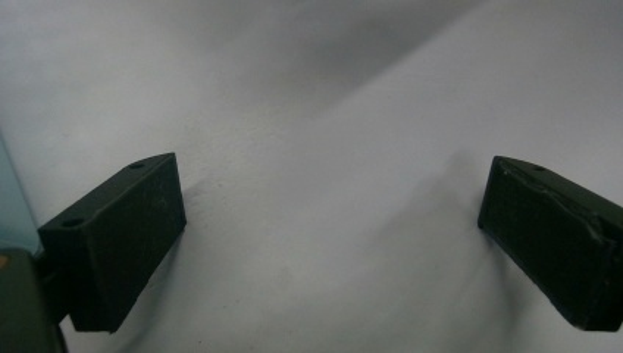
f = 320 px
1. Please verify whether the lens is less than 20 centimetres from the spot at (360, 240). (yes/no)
yes
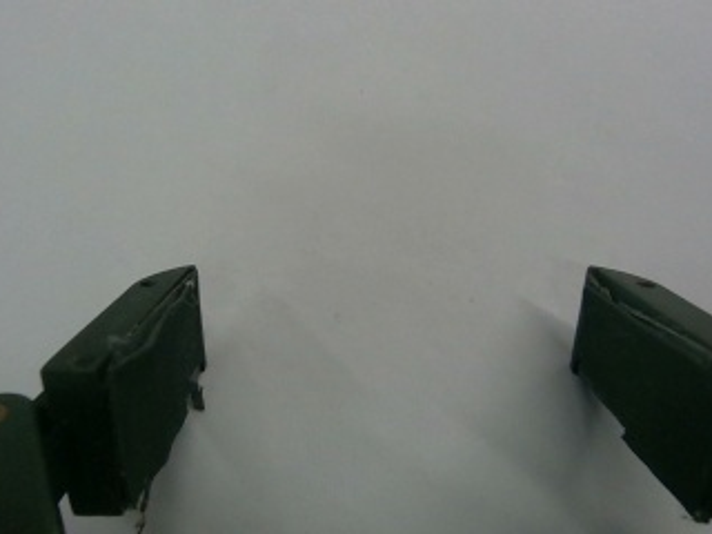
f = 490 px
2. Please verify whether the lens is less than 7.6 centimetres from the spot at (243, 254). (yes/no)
no
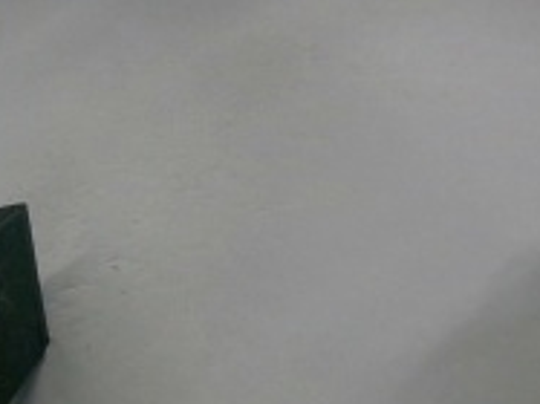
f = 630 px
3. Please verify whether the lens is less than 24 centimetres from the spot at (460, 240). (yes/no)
yes
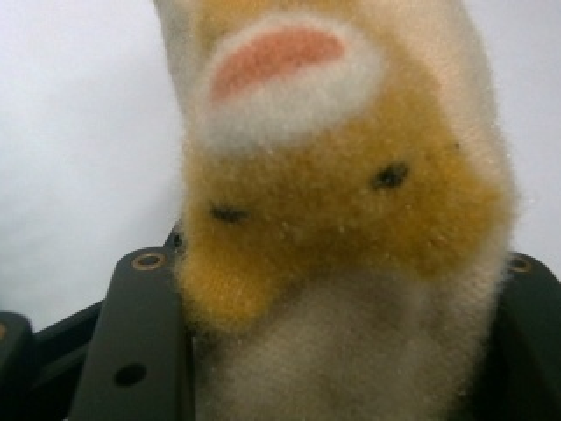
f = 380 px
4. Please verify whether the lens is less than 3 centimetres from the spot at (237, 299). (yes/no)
no
